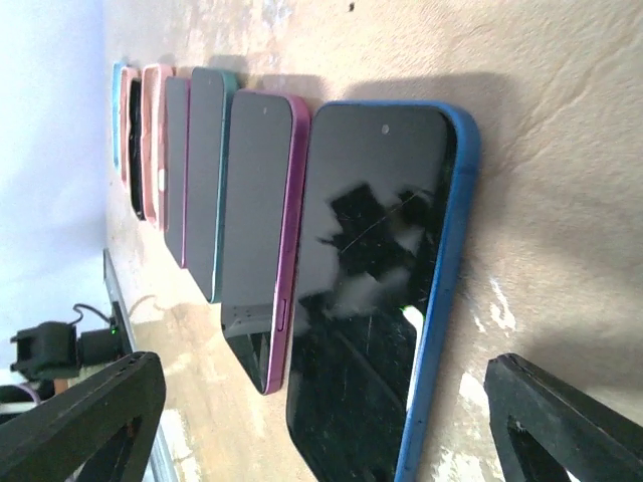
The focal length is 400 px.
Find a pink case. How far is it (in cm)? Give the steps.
Location: (155, 74)
Endpoints: (153, 225), (157, 64)
Apparent size = sqrt((157 - 153)^2 + (225 - 64)^2) = 161 px
Real size: about 15.5 cm
Distance from the camera = focal length * real size / apparent size = 400 * 15.5 / 161 = 38.5 cm
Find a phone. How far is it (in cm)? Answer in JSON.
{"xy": [271, 123], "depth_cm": 16.9}
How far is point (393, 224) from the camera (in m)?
0.111
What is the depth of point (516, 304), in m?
0.093
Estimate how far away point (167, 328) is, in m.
0.411
